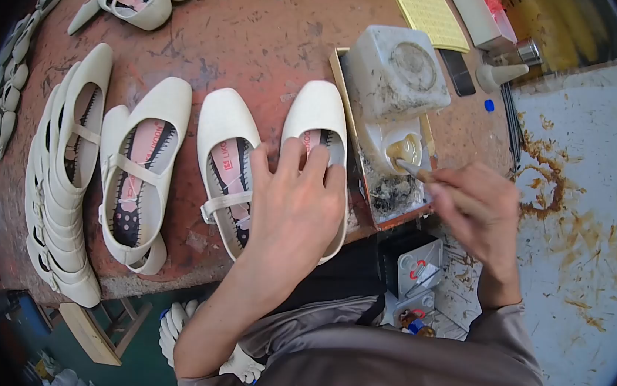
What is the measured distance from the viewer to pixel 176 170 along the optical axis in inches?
11.33

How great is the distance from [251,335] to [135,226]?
0.940ft

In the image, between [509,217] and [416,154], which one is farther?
[416,154]

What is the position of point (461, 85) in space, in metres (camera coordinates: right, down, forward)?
(0.328, -0.234, 0.367)

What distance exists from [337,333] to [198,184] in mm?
321

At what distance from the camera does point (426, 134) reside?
331mm

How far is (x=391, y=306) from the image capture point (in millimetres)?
884

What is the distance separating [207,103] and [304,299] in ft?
1.223

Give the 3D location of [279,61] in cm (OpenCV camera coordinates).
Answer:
(-4.7, -20.0, 30.4)

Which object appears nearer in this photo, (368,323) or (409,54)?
(409,54)

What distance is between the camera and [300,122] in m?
0.283

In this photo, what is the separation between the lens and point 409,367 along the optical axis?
203 millimetres

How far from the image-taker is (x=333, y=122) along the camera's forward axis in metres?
0.287

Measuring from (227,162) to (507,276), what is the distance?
0.410 m

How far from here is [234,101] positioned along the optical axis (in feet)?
0.865

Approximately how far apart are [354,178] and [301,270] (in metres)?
0.183

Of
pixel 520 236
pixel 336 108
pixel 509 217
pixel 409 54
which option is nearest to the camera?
pixel 509 217

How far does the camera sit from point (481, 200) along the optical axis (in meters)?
0.165

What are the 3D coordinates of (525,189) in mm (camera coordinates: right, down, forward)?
(632, -8, 434)

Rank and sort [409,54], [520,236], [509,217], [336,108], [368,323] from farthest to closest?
1. [520,236]
2. [368,323]
3. [336,108]
4. [409,54]
5. [509,217]

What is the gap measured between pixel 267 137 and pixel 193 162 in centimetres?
11.3

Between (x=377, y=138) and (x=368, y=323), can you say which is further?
(x=368, y=323)

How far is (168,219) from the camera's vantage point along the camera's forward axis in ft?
0.952
